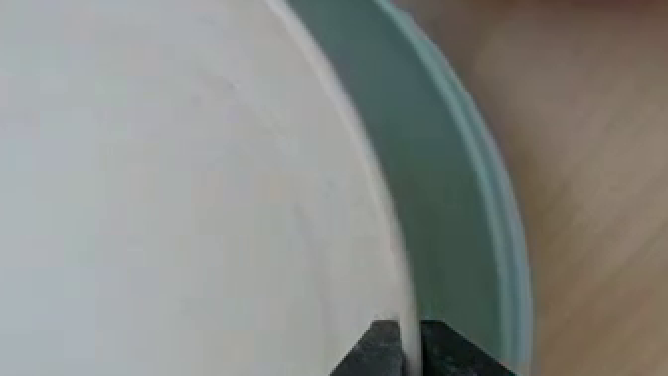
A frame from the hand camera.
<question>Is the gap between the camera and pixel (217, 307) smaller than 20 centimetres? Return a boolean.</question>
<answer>true</answer>
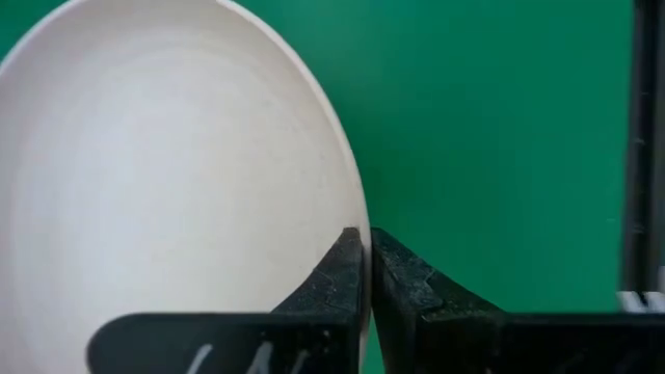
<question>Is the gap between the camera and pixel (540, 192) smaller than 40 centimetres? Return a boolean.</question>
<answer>true</answer>
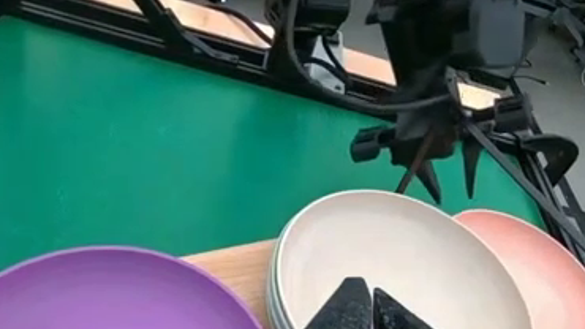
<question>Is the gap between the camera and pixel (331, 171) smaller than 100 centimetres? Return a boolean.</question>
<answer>true</answer>
